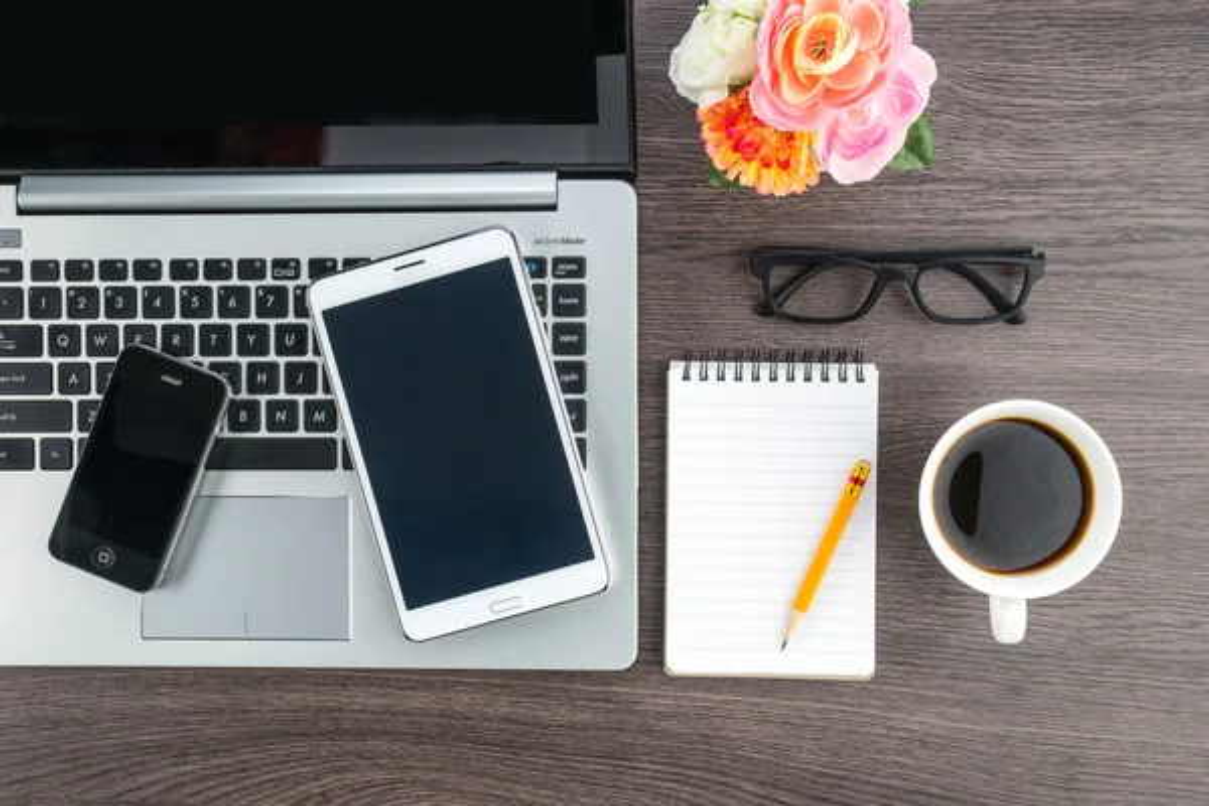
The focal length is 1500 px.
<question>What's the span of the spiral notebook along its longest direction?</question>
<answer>roughly 165 millimetres</answer>
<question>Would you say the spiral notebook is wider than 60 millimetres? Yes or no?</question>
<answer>yes</answer>
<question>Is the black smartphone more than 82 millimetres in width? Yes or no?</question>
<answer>no</answer>
